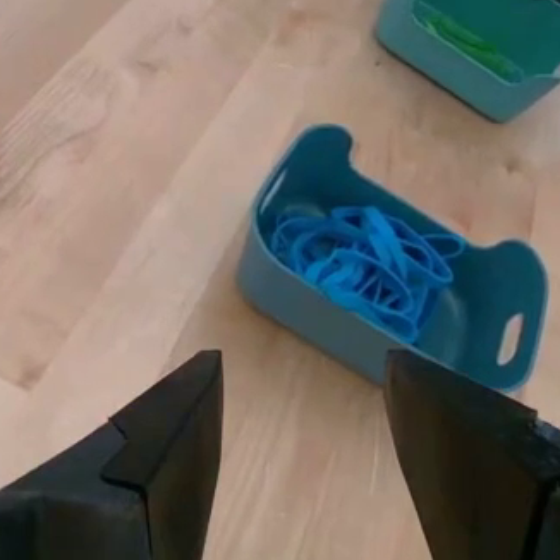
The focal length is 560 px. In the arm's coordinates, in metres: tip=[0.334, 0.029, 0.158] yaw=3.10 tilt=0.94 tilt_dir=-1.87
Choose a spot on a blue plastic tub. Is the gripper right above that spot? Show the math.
Blue plastic tub: at (397, 267)
Going straight down, the gripper lands at: (158, 517)
Gap right in the picture ≈ 0.111 m
Gap up in the picture ≈ 0.124 m
Picture right, in the arm's axes = (cos(yaw), sin(yaw)) = (cos(3.10), sin(3.10)) = (-0.999, 0.042)
Picture up, in the arm's axes = (-sin(yaw), cos(yaw)) = (-0.042, -0.999)
Move = gap right × picture right + gap up × picture up = 0.111 × (-0.999, 0.042) + 0.124 × (-0.042, -0.999) = (-0.116, -0.119) m
Goal = tip + move = (0.334, 0.029) + (-0.116, -0.119) = (0.218, -0.090) m
Length of the move = √((-0.116)² + (-0.119)²) = 0.166 m
Lined up (within 0.02 m)? 0.166 ≥ 0.02, so no
